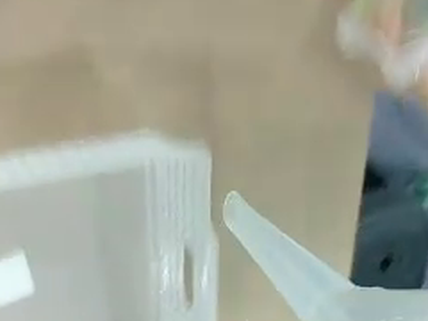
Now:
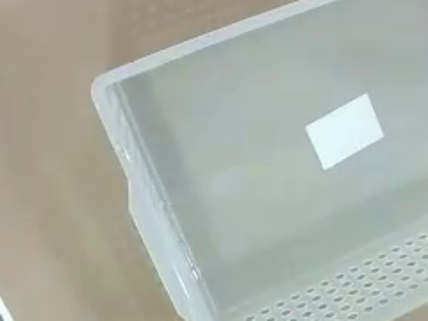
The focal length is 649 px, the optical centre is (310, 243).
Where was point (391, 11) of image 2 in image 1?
[63, 182]
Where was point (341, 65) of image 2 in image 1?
[5, 225]
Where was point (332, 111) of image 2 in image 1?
out of view
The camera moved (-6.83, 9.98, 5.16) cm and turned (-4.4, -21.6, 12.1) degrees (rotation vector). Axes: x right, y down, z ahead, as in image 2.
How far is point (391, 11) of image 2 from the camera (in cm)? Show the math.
Match in image 1: (63, 182)
Lens distortion: too large to triangulate
Estimated depth ~ 42.2 cm
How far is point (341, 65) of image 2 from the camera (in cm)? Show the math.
Match in image 1: (5, 225)
Lens distortion: too large to triangulate
Estimated depth ~ 42.4 cm
